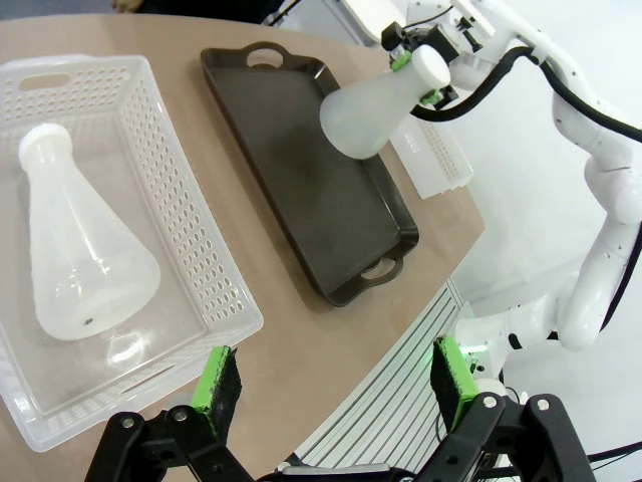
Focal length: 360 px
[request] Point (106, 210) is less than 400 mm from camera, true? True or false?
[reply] true
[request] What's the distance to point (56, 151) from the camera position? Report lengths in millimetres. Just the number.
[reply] 234
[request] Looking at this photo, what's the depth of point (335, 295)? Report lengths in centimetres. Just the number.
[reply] 46.3
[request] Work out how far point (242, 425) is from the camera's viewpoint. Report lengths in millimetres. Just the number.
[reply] 325
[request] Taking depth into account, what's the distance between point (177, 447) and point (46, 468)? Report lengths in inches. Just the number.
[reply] 9.2
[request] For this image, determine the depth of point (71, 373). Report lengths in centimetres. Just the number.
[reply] 23.6
